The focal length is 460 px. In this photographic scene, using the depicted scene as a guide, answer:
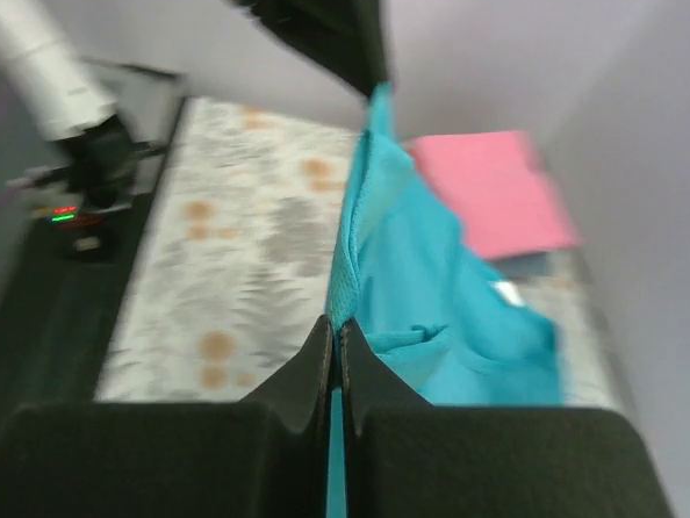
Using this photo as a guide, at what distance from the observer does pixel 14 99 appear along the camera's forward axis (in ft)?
2.283

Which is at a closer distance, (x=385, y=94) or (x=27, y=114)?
(x=385, y=94)

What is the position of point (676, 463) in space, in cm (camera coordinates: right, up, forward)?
(45.0, -27.8, 61.0)

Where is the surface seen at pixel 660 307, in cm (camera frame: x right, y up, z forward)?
(47.0, -7.2, 67.6)

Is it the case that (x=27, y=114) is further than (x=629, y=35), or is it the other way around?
(x=629, y=35)

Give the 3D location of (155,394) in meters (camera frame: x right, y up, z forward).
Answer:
(-0.216, -0.154, 0.513)

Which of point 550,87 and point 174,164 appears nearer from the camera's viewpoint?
point 174,164

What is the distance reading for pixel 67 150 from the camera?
1.691 feet

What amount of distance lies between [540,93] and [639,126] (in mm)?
188

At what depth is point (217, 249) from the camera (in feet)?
2.110

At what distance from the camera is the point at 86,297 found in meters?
0.553

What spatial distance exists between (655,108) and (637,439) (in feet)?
2.873

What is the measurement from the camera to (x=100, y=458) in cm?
3.1

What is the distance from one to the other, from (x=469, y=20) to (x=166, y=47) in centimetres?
50.7

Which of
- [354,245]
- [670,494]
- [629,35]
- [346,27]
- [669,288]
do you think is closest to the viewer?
[354,245]

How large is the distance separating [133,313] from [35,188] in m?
0.238

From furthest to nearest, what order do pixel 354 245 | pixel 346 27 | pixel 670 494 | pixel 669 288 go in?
pixel 669 288
pixel 670 494
pixel 346 27
pixel 354 245

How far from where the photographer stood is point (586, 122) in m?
0.873

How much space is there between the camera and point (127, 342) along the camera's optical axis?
537 mm

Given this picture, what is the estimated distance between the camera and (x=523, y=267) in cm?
73.6

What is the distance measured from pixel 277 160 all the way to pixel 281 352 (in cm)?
34.5

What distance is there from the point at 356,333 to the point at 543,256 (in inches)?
27.42

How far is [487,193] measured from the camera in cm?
69.9
